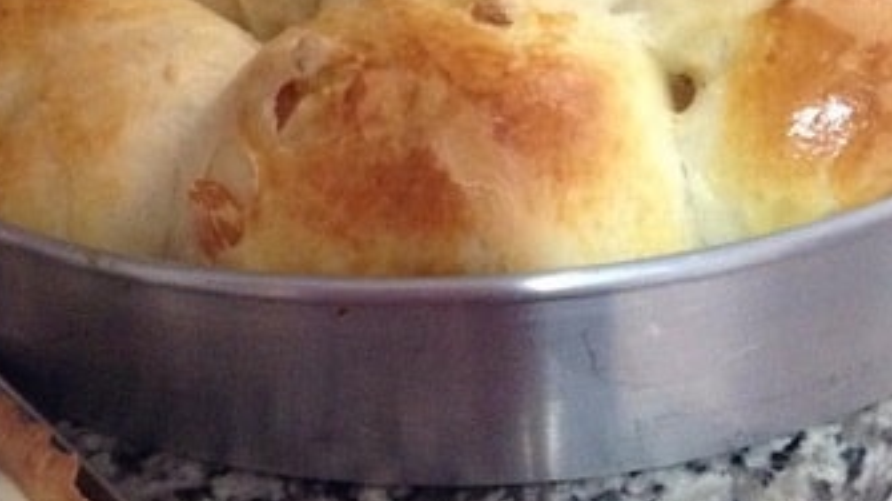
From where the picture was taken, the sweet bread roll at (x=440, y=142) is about 47.1 cm away.
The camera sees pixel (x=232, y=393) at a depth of 48.4 cm.
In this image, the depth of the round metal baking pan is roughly 46.0 cm.
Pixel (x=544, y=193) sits 47.0 cm from the camera.
